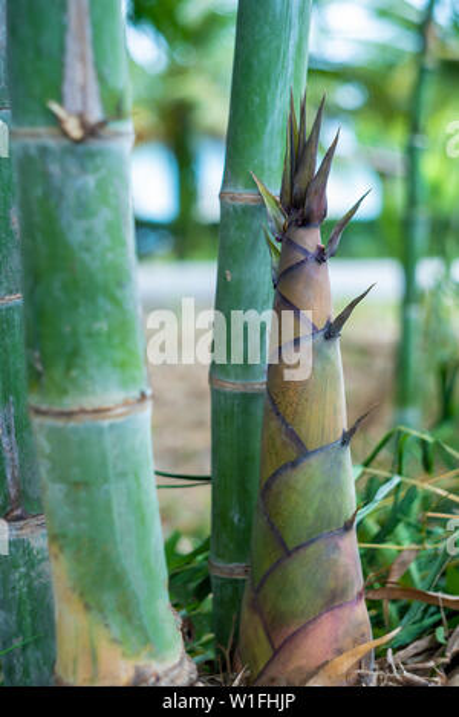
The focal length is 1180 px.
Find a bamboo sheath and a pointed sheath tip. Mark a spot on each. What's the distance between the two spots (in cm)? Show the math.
Bamboo sheath: pixel (303, 451), depth ≈ 91.5 cm
Pointed sheath tip: pixel (320, 187), depth ≈ 89.3 cm
Gap across the image ≈ 20.2 cm
Depth gap = 91.5 − 89.3 = 2.2 cm
Straight-line distance = √(gap across the image² + depth gap²) = √(20.2² + 2.2²) = 20.3 cm
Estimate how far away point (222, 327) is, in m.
1.035
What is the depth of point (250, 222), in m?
1.006
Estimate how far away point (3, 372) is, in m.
0.973
